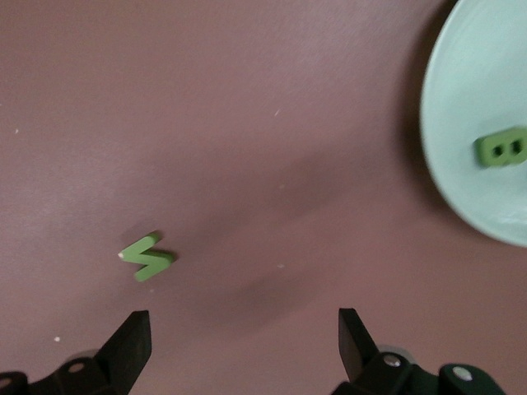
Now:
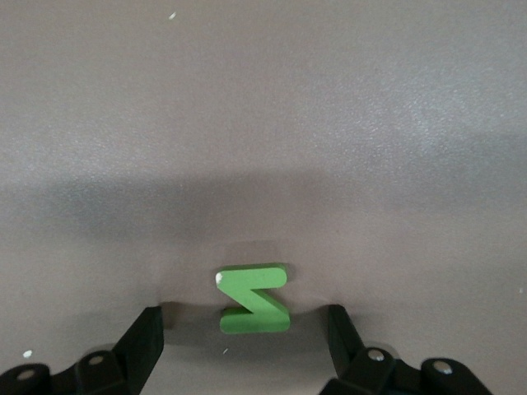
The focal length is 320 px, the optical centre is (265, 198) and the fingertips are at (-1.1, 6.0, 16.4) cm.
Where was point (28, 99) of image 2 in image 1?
out of view
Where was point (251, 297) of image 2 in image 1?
[142, 257]
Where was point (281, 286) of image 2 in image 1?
[153, 244]
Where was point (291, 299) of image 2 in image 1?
[168, 248]
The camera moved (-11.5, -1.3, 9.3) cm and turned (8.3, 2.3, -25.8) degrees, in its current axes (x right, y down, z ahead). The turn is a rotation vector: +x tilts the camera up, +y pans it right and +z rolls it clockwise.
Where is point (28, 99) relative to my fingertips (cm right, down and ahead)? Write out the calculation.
Match in image 1: out of view, so can't triangulate
Estimated depth ≈ 14.5 cm
Right of the camera ≈ -10.9 cm
Down from the camera ≈ -4.6 cm
From the fingertips = (right, down, depth) − fingertips = (-10.9, -4.6, 14.5) − (-1.1, 6.0, 16.4) = (-9.8, -10.6, -1.9) cm
Between the fingers? no
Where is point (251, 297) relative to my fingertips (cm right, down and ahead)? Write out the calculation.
Match in image 1: (142, 257)
Lens distortion: small
Without the rotation = (142, 257) rotated by (-8.3, -2.3, 25.8) degrees = (100, 240)
Shift in x = 100 − 251 = -151 px
Pixels from centre = 100 − 265 = -165 px
Depth = (focal length × move right − pixels from centre × move ahead) / shift = (320 × (-11.5) − (-165) × 9.3) / (-151) = (-3680 − (-1534.5)) / (-151) = -2145.5 / (-151) = 14.2 cm
Right of the camera = (x − centre x) × depth / focal length = (251 − 265) × 14.2 / 320 = -0.6 cm
Down from the camera = (y − centre y) × depth / focal length = (297 − 198) × 14.2 / 320 = 4.4 cm
From the fingertips = (right, down, depth) − fingertips = (-0.6, 4.4, 14.2) − (-1.1, 6.0, 16.4) = (0.5, -1.6, -2.2) cm
Between the fingers? no
